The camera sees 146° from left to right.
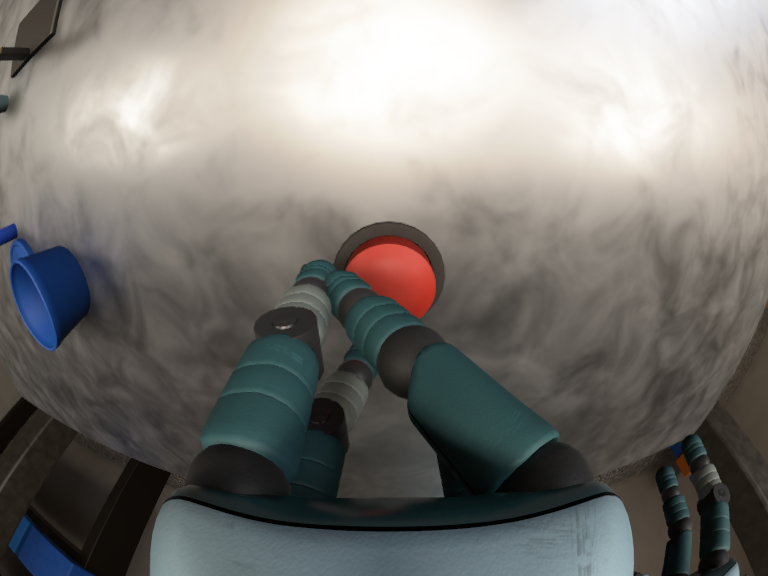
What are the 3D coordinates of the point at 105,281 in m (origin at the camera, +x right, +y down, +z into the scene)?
(-0.245, -0.006, 0.186)

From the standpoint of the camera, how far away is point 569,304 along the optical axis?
0.190 meters

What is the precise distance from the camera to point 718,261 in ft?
0.555

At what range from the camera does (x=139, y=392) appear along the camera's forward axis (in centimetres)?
24.3

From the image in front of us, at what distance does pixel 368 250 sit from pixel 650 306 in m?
0.245

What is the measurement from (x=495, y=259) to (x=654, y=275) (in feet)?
0.506

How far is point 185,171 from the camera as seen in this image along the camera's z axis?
153 millimetres

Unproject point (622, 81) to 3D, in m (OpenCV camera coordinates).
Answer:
(0.156, -0.135, 0.120)

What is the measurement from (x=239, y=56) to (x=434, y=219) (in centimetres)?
15.3

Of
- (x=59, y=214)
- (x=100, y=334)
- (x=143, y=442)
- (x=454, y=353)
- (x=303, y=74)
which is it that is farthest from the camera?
(x=143, y=442)

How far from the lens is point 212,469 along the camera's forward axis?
3.6 centimetres

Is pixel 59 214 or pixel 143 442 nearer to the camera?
pixel 59 214

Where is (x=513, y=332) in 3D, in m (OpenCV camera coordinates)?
(0.092, 0.032, 0.200)

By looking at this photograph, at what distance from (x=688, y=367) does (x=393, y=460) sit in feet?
1.233

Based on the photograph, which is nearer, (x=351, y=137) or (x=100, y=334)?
(x=351, y=137)

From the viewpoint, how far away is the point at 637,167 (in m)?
0.145

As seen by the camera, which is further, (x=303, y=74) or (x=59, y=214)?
(x=59, y=214)

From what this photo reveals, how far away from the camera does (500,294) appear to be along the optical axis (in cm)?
18.7

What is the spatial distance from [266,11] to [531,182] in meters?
0.187

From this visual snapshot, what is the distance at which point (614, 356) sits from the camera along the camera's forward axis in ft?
0.697

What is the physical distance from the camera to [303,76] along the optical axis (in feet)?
0.434

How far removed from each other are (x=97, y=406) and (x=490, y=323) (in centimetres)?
51.2

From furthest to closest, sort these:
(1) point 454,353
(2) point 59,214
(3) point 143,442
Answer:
(3) point 143,442
(2) point 59,214
(1) point 454,353
